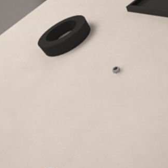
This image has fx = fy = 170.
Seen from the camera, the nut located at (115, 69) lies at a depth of 239 millimeters.
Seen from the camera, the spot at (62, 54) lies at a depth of 355 millimeters.
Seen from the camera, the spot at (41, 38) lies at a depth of 402 millimeters.
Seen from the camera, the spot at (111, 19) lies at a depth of 359 millimeters.
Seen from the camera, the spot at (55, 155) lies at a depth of 196 millimeters.
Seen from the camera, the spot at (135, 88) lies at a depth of 198 millimeters.
